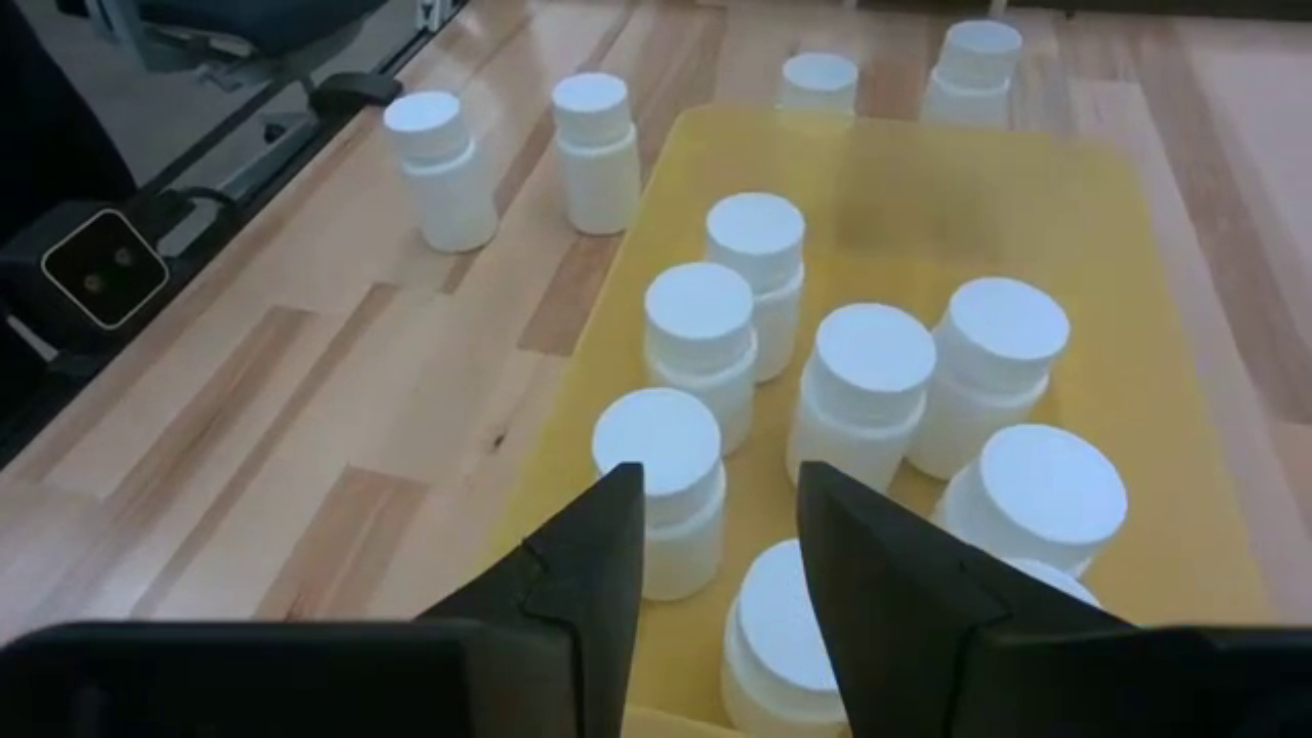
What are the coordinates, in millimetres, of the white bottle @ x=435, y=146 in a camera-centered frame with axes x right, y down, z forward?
(-101, -103, 302)
